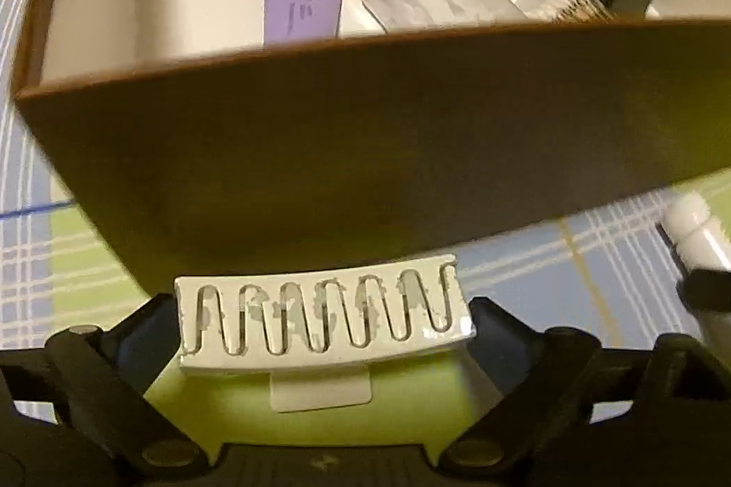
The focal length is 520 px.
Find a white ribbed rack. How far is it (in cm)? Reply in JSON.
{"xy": [321, 316], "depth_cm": 13.4}
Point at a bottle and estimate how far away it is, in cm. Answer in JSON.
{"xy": [701, 237], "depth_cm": 18.2}
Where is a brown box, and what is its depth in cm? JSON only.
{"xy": [404, 138], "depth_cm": 12.6}
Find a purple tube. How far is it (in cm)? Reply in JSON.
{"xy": [303, 12], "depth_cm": 23.8}
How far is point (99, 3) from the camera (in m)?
0.166
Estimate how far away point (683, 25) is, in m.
0.108
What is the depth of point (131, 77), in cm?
8.9
